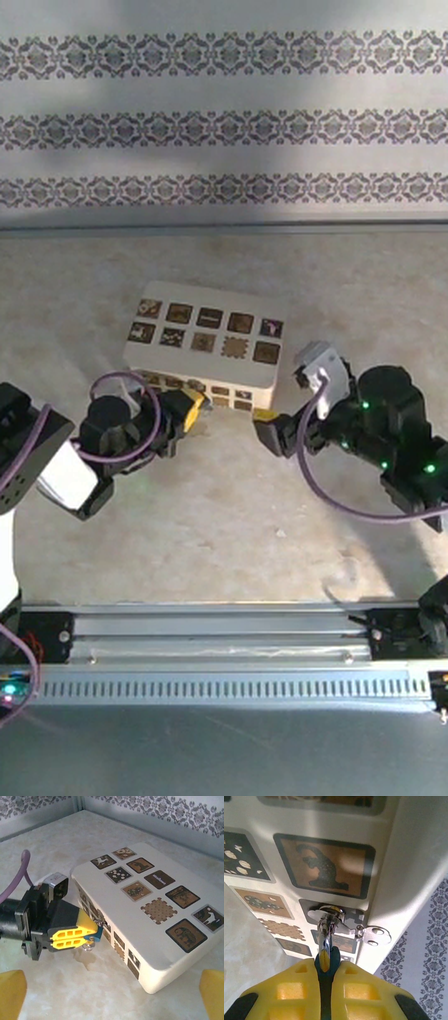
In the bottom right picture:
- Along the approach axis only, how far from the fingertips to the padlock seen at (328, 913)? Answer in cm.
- 0.6 cm
